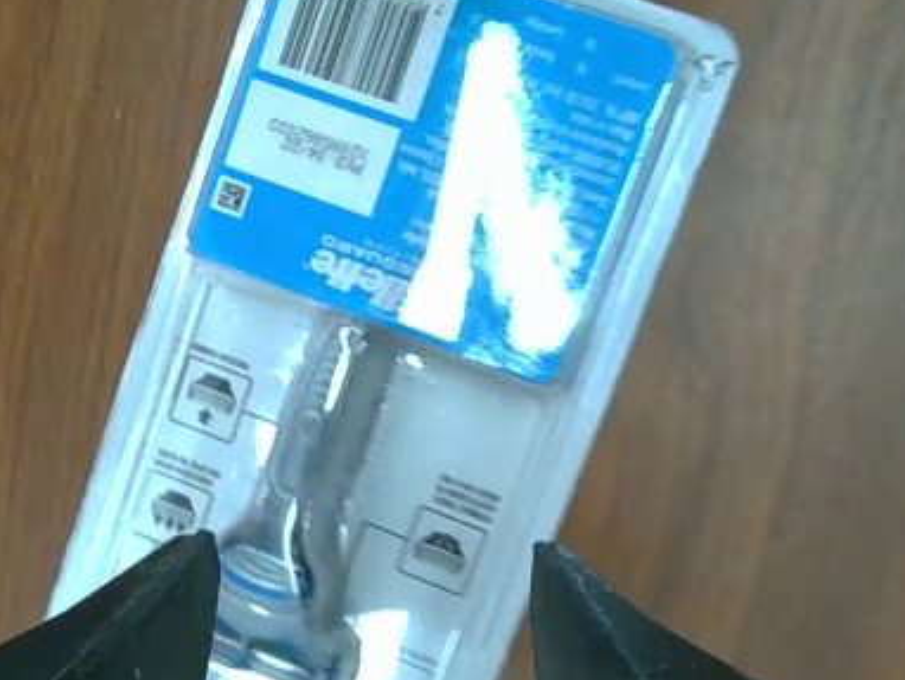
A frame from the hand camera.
Which way should the end effector shift to line up with the white-and-blue blister pack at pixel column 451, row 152, left or right? right
How far should the end effector advance along its axis to be level with the white-and-blue blister pack? (Unit: centimeters) 7.6 cm
